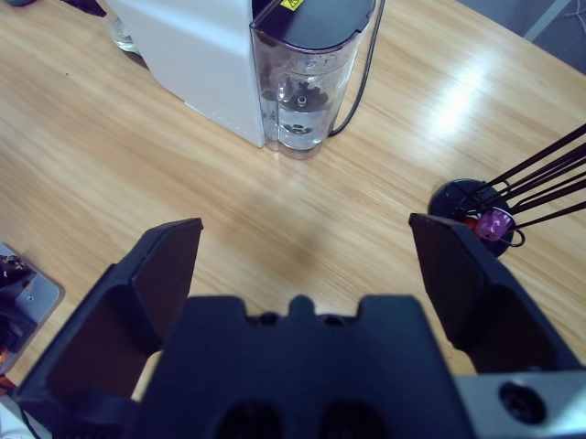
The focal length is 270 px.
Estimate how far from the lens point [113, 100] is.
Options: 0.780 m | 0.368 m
0.368 m
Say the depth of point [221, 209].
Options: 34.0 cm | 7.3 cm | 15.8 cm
34.0 cm
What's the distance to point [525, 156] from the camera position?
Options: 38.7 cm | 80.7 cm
38.7 cm
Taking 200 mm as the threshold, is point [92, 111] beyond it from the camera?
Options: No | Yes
Yes
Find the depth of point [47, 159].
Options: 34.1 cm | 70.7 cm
34.1 cm
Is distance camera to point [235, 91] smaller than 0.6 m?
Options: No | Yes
Yes
